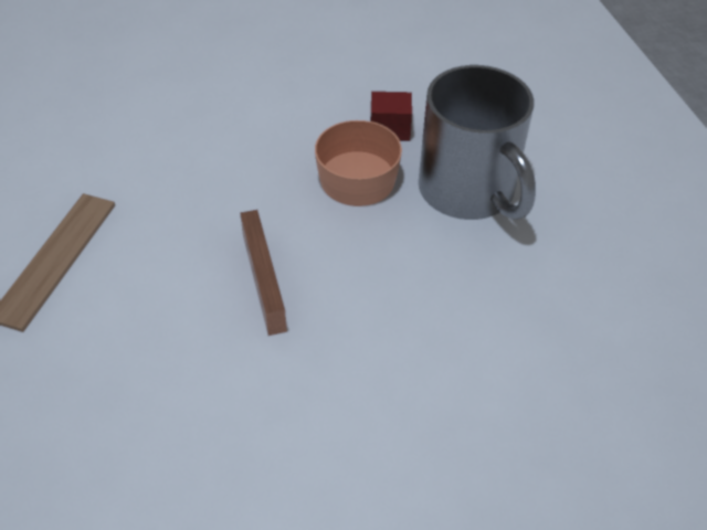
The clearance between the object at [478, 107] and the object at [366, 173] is 1.4 cm.
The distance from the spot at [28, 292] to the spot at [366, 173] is 25.7 cm.
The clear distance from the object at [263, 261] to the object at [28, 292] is 10.1 cm.
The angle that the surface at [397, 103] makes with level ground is 0 degrees.
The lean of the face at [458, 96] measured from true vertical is 0 degrees.
